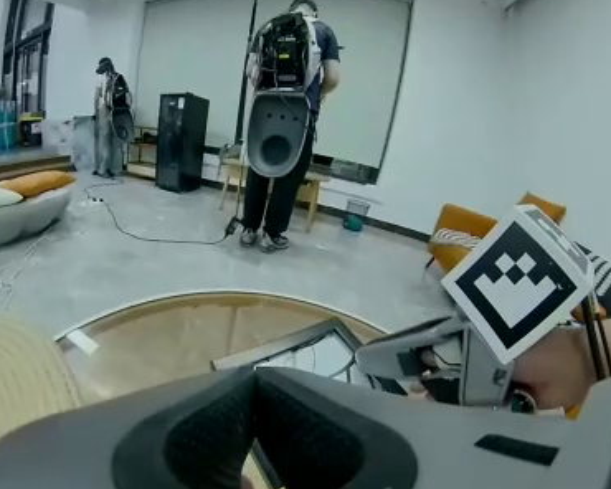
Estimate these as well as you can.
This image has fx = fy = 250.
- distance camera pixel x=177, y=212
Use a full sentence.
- The distance from the camera to pixel x=177, y=212 is 6.6 feet.
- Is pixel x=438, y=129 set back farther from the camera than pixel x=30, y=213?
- Yes
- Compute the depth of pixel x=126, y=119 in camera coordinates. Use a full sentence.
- In this image, the depth of pixel x=126, y=119 is roughly 8.3 feet.
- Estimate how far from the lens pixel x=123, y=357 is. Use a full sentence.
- The camera sees pixel x=123, y=357 at a depth of 0.8 feet.
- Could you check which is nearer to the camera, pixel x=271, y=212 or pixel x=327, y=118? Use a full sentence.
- Weighing pixel x=271, y=212 against pixel x=327, y=118 for camera distance, the nearer is pixel x=271, y=212.
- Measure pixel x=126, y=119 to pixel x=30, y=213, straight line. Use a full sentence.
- Pixel x=126, y=119 and pixel x=30, y=213 are 7.3 feet apart.
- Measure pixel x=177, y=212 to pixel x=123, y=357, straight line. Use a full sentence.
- Between pixel x=177, y=212 and pixel x=123, y=357, the distance is 6.7 feet.
